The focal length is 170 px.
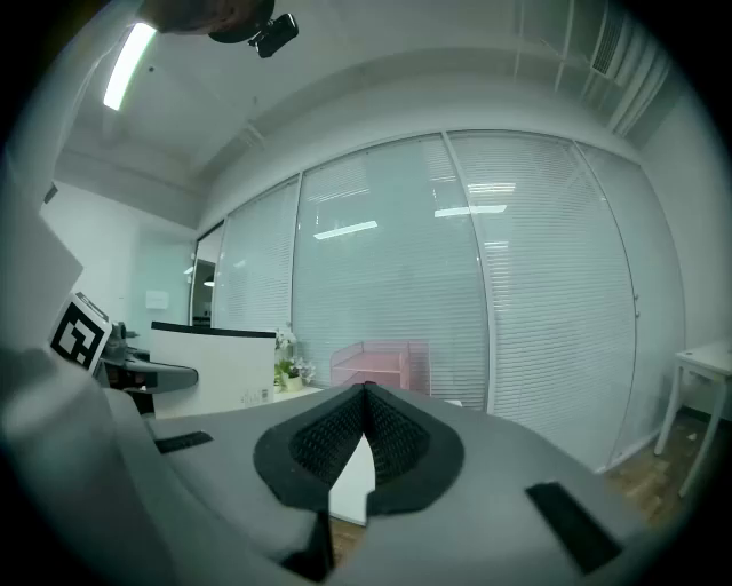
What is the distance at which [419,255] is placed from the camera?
2.752 ft

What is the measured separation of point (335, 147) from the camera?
3.918 feet

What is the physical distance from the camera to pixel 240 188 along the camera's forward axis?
5.356 ft

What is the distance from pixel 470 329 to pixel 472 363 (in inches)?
6.27

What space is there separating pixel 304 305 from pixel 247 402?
817mm

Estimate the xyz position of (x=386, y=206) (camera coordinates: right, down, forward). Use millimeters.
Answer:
(112, -497, 939)

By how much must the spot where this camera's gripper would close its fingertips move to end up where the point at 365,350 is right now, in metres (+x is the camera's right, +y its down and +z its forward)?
(0.001, 0.224, 0.686)

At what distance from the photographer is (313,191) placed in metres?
1.15

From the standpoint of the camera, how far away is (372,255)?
91.8cm

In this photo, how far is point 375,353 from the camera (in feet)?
2.52

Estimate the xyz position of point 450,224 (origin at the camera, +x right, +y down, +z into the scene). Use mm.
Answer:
(431, -348, 810)

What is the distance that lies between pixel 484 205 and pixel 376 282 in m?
0.72

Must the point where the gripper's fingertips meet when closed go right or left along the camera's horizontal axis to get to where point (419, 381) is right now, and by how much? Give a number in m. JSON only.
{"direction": "right", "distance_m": 0.246}

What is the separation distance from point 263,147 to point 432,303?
8.985 ft

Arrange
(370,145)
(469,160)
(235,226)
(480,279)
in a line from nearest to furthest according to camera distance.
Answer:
1. (480,279)
2. (469,160)
3. (370,145)
4. (235,226)

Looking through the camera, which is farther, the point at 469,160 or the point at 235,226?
the point at 235,226

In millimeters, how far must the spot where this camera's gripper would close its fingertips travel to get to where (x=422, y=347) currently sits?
703

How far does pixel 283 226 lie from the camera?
1207mm

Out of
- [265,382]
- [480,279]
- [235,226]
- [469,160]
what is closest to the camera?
[265,382]

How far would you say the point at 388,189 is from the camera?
3.129ft

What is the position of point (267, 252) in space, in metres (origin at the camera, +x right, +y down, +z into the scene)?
(-0.776, -0.311, 1.220)

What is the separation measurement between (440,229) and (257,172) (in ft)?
6.83

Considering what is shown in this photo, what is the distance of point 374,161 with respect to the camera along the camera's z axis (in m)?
1.03

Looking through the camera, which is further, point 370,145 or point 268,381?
point 370,145

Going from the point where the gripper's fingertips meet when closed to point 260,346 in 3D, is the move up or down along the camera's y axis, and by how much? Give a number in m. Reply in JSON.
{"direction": "down", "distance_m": 0.038}

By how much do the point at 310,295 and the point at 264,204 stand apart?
109.9 cm

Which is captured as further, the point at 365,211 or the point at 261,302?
the point at 261,302
